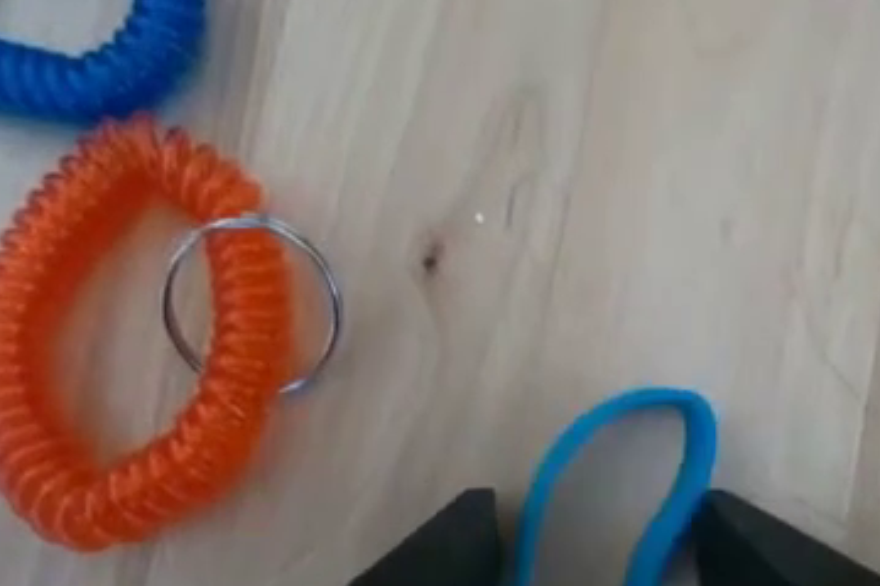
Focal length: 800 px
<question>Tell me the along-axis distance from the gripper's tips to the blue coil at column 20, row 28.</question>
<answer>around 1.2 cm</answer>
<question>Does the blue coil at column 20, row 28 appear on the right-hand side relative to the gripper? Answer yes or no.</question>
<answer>no</answer>
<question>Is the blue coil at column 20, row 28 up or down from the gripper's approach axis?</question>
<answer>up</answer>
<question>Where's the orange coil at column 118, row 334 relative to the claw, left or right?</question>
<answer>left</answer>
